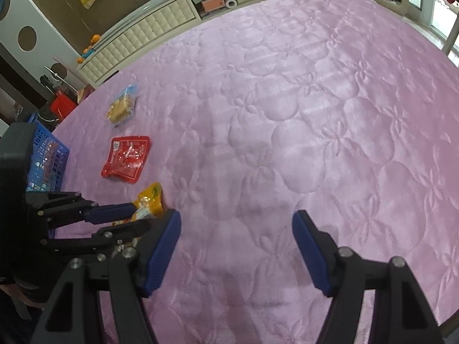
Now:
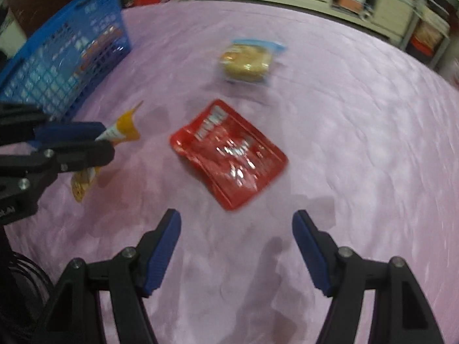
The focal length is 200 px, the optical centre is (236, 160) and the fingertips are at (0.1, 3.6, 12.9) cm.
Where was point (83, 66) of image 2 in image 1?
[46, 175]
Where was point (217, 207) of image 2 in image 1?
[130, 185]
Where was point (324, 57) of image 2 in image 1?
[162, 70]
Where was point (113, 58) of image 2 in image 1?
[61, 161]
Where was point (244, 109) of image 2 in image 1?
[127, 132]
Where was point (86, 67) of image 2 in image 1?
[49, 174]
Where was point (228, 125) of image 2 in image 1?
[121, 146]
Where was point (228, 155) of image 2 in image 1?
[124, 158]
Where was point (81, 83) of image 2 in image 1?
[51, 186]
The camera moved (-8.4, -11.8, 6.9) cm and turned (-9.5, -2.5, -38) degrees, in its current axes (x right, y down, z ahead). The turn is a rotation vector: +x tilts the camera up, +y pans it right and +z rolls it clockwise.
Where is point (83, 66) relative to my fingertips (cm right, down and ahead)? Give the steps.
Same point in image 1: (46, 175)
Lens distortion: too large to triangulate
Depth ~ 17.1 cm
Right of the camera ~ -18.9 cm
Down from the camera ~ -11.6 cm
From the fingertips = (right, down, depth) - fingertips = (-18.9, -11.6, 17.1) - (0.1, 3.6, 12.9) = (-19.0, -15.2, 4.2) cm
Between the fingers? no
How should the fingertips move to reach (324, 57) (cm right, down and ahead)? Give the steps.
Same point in image 1: (162, 70)
Lens distortion: too large to triangulate
Depth ~ 20.8 cm
Right of the camera ~ 11.0 cm
Down from the camera ~ -12.9 cm
From the fingertips = (right, down, depth) - fingertips = (11.0, -12.9, 20.8) - (0.1, 3.6, 12.9) = (10.9, -16.5, 7.9) cm
Between the fingers? no
